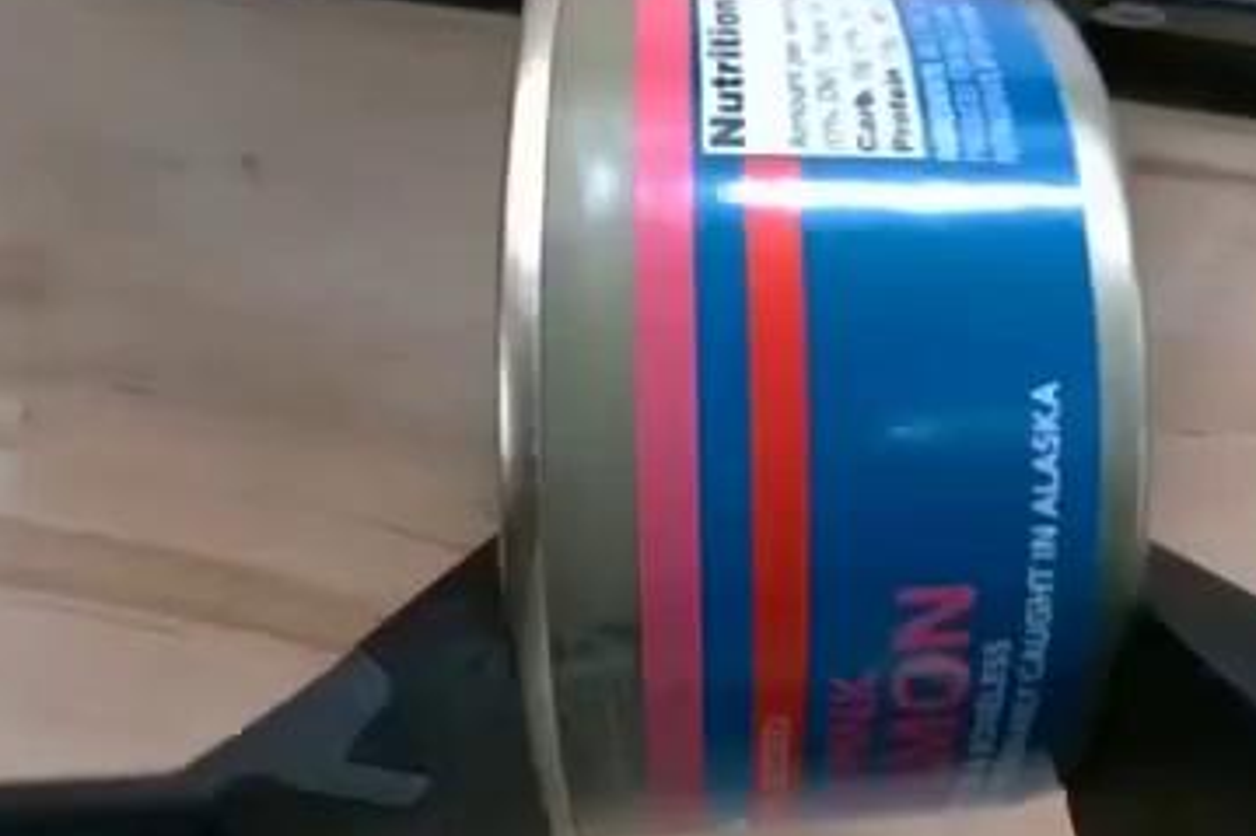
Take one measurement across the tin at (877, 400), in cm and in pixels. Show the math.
Physical size ≈ 4.3 cm
Edge pixels: (502, 400), (1142, 400)
Size in pixels = 1142 - 502 = 640 px
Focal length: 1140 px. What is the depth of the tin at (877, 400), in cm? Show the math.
Depth = focal length * physical size / size in pixels = 1140 * 4.3 / 640 = 7.7 cm
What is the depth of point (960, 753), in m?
0.084
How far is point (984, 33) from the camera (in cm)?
8.7
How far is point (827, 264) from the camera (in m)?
0.076
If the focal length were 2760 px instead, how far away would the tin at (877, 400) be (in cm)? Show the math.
Depth = focal length * physical size / size in pixels = 2760 * 4.3 / 640 = 18.5 cm
